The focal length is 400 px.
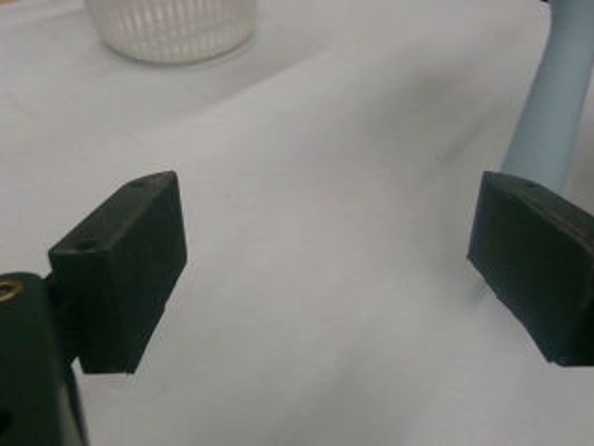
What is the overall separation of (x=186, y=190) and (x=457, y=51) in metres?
0.284

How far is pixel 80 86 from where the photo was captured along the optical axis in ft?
0.917

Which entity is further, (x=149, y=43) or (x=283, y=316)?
(x=149, y=43)

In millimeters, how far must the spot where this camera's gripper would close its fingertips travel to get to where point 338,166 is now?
148

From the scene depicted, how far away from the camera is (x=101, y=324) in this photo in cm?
7.4

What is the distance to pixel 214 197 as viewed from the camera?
226 millimetres

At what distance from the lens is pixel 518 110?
31.0 cm

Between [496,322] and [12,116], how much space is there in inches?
11.94

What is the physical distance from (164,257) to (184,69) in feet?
0.813

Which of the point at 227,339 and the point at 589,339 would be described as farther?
the point at 227,339

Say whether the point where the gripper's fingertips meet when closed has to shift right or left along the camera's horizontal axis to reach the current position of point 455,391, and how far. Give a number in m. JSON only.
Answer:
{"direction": "right", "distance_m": 0.059}

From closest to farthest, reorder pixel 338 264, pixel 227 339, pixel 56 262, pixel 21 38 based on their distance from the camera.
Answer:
pixel 56 262 < pixel 227 339 < pixel 338 264 < pixel 21 38

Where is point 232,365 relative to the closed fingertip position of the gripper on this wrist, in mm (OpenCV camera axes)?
(-34, 64, 61)

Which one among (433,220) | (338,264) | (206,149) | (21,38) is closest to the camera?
(338,264)

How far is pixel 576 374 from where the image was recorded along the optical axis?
0.177 metres

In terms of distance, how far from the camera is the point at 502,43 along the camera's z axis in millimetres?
382

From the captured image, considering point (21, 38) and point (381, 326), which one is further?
point (21, 38)

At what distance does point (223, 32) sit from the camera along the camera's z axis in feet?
0.998

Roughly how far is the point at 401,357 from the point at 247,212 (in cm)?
10.7

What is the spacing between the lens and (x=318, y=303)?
0.620ft

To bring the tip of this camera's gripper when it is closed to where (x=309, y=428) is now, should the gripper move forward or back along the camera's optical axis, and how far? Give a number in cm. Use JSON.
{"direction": "forward", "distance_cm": 4.8}

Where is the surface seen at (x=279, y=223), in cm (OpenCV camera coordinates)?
(-0.9, 0.0, 21.8)

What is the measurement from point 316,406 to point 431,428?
0.047 meters

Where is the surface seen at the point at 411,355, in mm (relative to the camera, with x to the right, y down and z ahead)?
(51, 59, 177)

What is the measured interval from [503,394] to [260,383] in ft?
0.340

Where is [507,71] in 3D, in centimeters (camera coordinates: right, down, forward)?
(18.6, -13.3, 34.8)

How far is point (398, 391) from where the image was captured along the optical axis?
0.545 ft
